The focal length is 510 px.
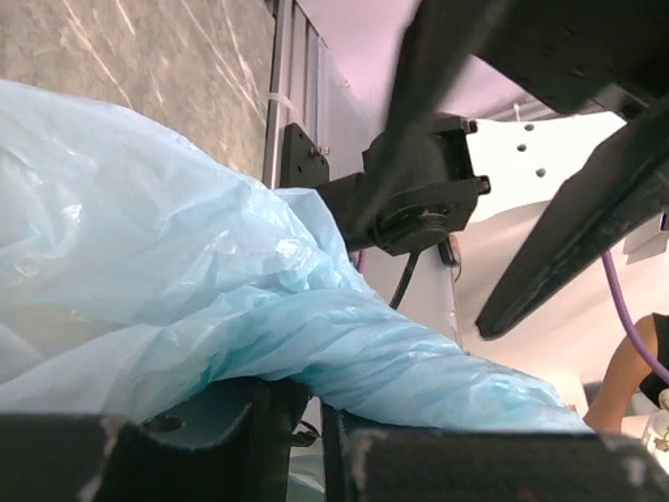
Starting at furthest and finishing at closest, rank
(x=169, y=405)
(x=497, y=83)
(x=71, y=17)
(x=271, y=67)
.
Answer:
(x=497, y=83) > (x=271, y=67) > (x=71, y=17) > (x=169, y=405)

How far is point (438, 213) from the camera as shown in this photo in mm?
364

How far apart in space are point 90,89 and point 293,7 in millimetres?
361

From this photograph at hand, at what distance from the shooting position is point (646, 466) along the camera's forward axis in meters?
0.032

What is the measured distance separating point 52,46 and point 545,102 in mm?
238

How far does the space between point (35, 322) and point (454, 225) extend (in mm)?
327

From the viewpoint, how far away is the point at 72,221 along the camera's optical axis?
0.091m

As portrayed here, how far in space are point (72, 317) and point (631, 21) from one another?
145mm

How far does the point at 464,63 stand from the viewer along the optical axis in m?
0.112

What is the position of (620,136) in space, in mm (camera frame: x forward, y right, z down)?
(131, 73, -29)

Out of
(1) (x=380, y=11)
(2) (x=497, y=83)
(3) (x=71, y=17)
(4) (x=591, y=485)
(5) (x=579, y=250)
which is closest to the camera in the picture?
(4) (x=591, y=485)

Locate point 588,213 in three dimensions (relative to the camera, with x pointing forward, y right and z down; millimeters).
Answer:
(117, 58, -8)

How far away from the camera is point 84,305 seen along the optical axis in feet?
0.285

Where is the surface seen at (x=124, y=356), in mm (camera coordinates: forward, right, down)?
(81, -34, 17)

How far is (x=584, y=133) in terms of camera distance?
1.190 ft

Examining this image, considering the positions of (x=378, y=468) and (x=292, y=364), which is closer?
(x=378, y=468)

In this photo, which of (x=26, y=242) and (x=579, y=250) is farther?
(x=579, y=250)

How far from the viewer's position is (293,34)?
0.553 m

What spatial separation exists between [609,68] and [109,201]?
0.444ft

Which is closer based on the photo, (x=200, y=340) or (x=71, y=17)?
(x=200, y=340)

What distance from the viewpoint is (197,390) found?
8.7cm

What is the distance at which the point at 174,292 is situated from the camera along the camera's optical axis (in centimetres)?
8.8

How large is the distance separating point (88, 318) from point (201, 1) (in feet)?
1.263
